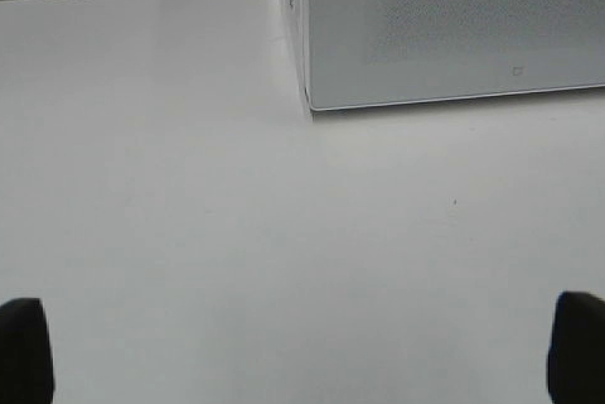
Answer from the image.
- the white microwave near (420, 1) offset above or below gripper aim (wrist camera): 32 mm up
- the white microwave near (420, 1) lateral offset from jaws: 90 mm to the right
- the white microwave near (420, 1) depth along approach from the jaw tips: 366 mm
